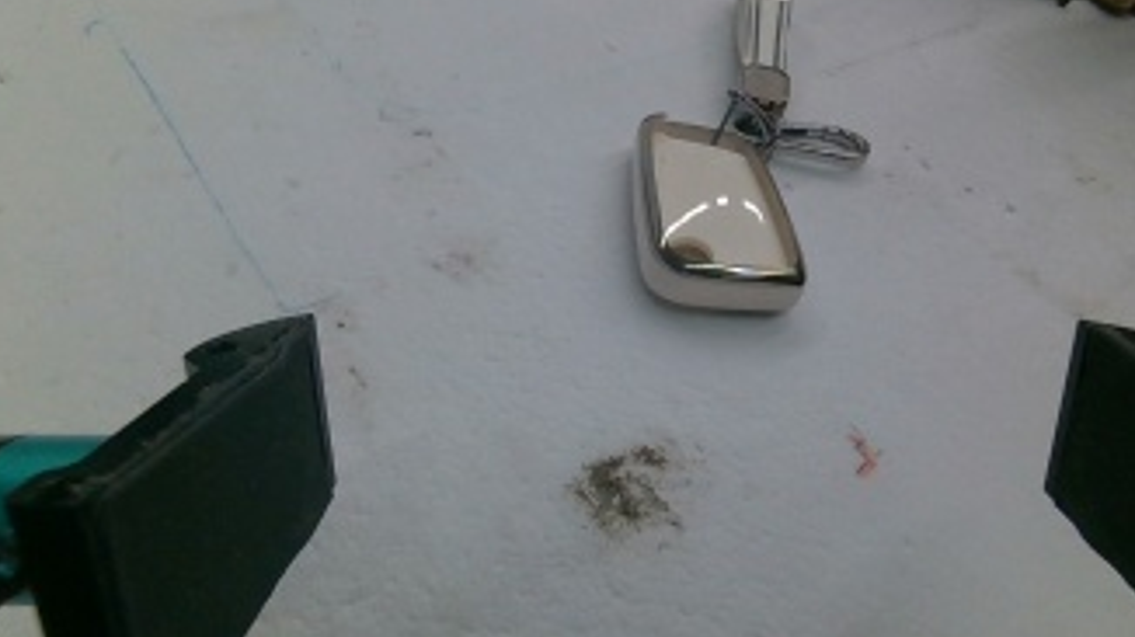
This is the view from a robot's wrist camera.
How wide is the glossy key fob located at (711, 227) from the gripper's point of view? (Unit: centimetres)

Around 4.1 cm across.

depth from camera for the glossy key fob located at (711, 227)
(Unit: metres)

That's 0.193 m.

